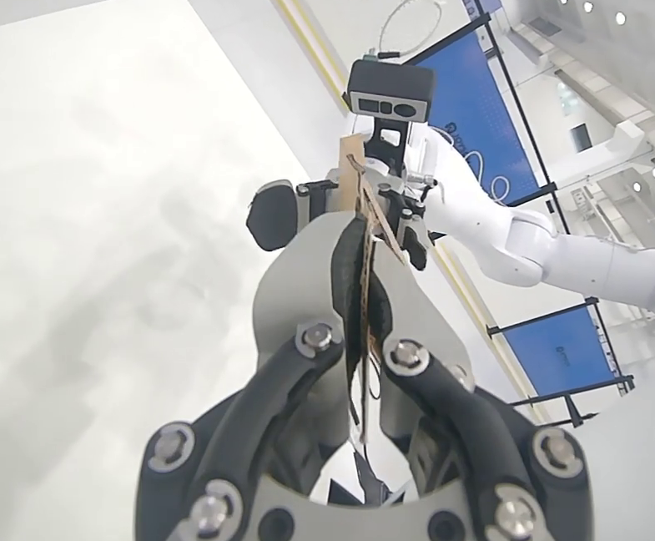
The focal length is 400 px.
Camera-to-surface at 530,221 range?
I'd say 58.1 centimetres.
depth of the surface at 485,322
Its depth is about 421.6 centimetres.
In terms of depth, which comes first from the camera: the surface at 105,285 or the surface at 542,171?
Going with the surface at 105,285.
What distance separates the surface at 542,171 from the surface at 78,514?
My estimate is 358.8 centimetres.
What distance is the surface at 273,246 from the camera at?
Somewhere near 33.8 centimetres.
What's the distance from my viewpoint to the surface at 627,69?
It's about 511.7 centimetres away.
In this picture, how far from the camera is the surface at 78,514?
28.7 centimetres or so.
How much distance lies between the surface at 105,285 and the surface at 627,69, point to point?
Just about 718.0 centimetres.
